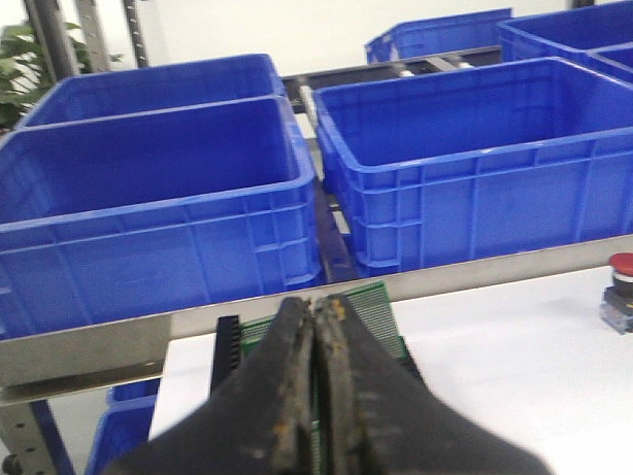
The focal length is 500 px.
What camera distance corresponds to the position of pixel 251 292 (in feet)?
2.016

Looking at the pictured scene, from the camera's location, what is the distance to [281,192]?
542 millimetres

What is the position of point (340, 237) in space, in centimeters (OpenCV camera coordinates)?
(3.3, 0.0, 69.2)

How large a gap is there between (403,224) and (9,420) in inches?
25.87

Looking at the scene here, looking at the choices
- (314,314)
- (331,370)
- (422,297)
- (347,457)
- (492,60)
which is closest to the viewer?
(347,457)

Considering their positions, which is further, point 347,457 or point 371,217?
point 371,217

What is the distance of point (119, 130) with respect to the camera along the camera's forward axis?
77.9cm

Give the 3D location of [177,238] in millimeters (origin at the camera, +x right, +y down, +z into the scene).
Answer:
(-152, 1, 555)

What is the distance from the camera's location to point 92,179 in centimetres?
81.3

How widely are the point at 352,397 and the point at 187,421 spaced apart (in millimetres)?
25

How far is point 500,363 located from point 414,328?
10.0 centimetres

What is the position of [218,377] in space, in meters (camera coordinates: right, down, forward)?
(-0.077, 0.109, 0.400)

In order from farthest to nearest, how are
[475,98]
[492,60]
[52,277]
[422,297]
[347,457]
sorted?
[492,60] → [475,98] → [422,297] → [52,277] → [347,457]

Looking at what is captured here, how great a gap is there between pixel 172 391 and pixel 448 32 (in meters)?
1.595

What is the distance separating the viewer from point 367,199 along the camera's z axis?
1.869 ft

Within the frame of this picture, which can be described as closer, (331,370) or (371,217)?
(331,370)

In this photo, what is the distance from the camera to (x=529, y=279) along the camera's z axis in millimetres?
647

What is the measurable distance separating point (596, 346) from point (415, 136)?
45.3cm

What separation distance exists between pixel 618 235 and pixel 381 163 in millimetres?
368

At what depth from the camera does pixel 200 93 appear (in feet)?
3.472

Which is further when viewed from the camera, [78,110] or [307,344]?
[78,110]

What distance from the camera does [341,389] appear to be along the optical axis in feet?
0.283

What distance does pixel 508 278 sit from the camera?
2.122 feet
